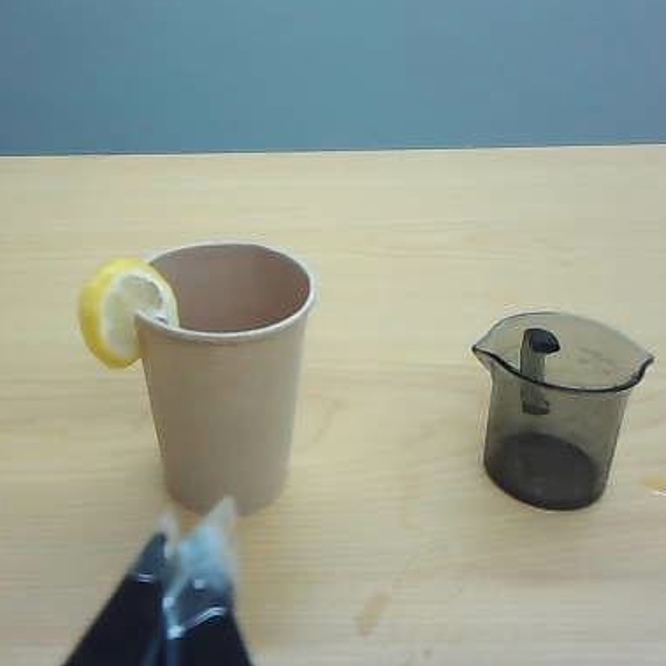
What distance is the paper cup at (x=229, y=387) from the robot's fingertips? 18.9 centimetres.
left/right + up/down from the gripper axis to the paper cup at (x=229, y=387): Left by 0.1 centimetres and down by 10.2 centimetres.
